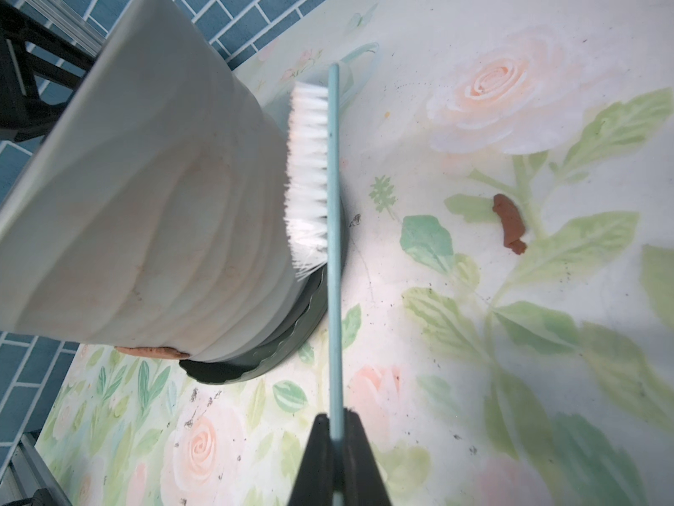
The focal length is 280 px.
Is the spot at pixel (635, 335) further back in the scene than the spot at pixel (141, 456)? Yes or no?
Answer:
No
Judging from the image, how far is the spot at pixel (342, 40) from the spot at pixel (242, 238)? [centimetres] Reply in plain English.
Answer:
Just about 34 cm.
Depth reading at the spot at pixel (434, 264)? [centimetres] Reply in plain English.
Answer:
It's about 19 cm away.
